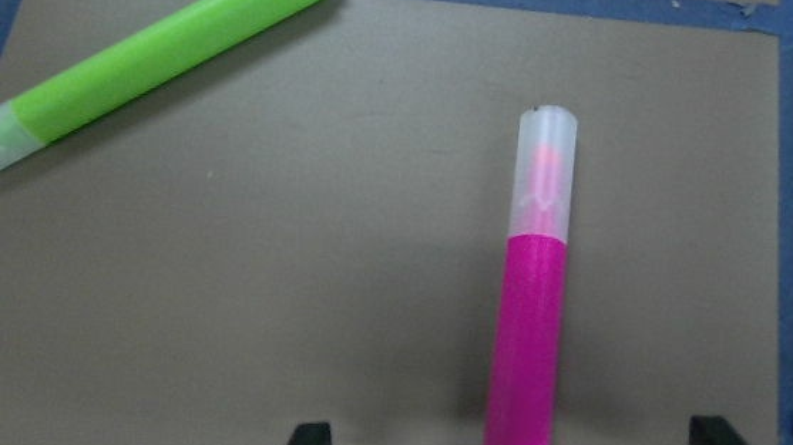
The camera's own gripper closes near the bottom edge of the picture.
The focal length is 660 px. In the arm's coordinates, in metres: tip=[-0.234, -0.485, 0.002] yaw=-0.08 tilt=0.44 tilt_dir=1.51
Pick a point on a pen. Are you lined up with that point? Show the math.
Pen: pixel (103, 83)
Where the gripper would land: (507, 442)
Offset right in the image: about -0.109 m
Offset up in the image: about 0.096 m
Image right, in the arm's axes = (cos(yaw), sin(yaw)) = (cos(-0.08), sin(-0.08)) = (0.997, -0.080)
Image up, in the arm's axes = (-sin(yaw), cos(yaw)) = (0.080, 0.997)
Move = offset right * image right + offset up * image up = -0.109 * (0.997, -0.080) + 0.096 * (0.080, 0.997) = (-0.101, 0.104) m
Goal = tip + move = (-0.234, -0.485) + (-0.101, 0.104) = (-0.335, -0.381) m
Distance to move = sqrt((-0.101)^2 + 0.104^2) = 0.145 m
Lined up (within 0.02 m)? 0.145 >= 0.02, so no
